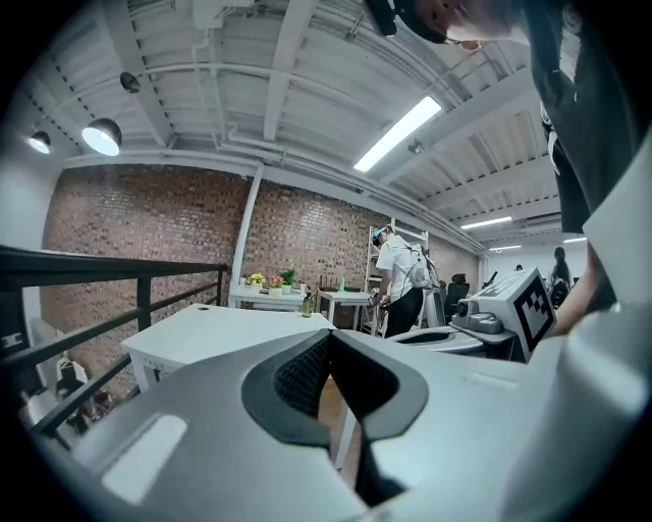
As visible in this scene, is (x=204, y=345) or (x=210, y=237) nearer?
(x=204, y=345)

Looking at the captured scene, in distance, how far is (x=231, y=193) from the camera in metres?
1.858

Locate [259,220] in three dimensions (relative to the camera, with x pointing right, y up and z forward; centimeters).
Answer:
(-93.9, 48.5, 199.3)

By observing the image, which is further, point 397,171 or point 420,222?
point 420,222

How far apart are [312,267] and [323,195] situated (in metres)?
1.174

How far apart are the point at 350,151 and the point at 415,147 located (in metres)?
1.059

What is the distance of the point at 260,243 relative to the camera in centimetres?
198.5

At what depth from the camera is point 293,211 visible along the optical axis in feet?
7.188

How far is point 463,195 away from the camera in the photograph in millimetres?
2149

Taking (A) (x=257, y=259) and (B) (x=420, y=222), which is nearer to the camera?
(A) (x=257, y=259)

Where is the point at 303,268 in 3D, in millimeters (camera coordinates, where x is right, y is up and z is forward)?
(-352, -184, 2194)

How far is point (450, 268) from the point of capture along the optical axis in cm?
374.4

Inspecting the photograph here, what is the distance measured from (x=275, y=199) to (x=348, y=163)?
1.321 metres

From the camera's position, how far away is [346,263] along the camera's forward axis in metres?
2.475

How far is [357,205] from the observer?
2612mm

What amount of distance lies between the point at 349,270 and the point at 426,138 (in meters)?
2.123

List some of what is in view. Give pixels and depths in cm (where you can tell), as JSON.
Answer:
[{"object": "bottle", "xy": [307, 304], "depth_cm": 83.8}, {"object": "person", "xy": [403, 270]}, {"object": "brick wall", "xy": [154, 233]}]

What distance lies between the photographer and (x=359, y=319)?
2.484 metres
